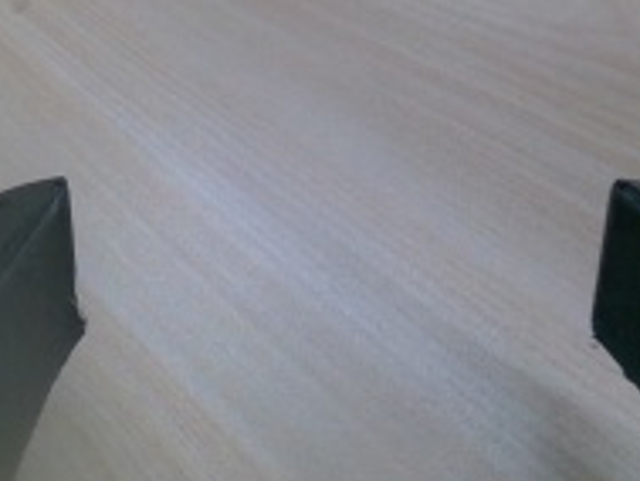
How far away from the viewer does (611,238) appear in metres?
0.098

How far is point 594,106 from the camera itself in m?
0.167

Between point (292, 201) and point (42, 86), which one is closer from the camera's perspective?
point (292, 201)

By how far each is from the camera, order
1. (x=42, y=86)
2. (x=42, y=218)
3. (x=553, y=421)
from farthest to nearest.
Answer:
(x=42, y=86), (x=553, y=421), (x=42, y=218)

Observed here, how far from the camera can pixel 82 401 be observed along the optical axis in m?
0.151

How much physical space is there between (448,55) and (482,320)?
0.069 metres

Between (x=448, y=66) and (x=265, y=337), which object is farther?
(x=448, y=66)

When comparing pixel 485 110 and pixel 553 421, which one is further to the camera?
pixel 485 110

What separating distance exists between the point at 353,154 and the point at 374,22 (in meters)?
0.042

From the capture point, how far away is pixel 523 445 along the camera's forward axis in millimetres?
135

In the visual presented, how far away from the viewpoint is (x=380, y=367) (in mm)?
145

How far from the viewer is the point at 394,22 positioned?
0.619ft

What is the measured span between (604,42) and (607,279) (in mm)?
95

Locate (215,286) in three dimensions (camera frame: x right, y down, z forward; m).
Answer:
(-0.023, 0.010, 0.159)

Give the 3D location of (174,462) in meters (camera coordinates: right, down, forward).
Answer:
(-0.028, 0.042, 0.142)

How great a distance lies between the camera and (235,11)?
20.0 cm

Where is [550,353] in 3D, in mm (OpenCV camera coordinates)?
(42, 21, 142)

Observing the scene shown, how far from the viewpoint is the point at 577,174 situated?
159 millimetres

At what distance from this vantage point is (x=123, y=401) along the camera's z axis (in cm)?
15.0

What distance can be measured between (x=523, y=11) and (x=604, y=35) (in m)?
0.020

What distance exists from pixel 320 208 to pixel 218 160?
2.9cm

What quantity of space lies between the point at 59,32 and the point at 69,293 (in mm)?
133

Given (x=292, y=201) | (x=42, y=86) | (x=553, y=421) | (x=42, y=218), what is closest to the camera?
(x=42, y=218)
